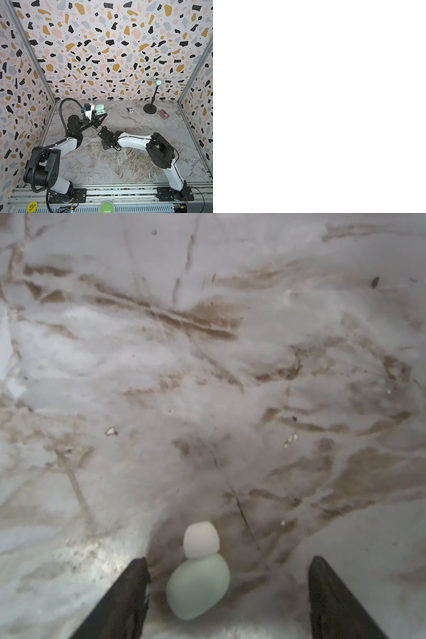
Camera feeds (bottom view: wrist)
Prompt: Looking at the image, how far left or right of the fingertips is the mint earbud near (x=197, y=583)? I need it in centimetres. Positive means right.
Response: -0.9

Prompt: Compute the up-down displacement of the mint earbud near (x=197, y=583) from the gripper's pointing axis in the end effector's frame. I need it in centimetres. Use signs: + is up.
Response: -0.3

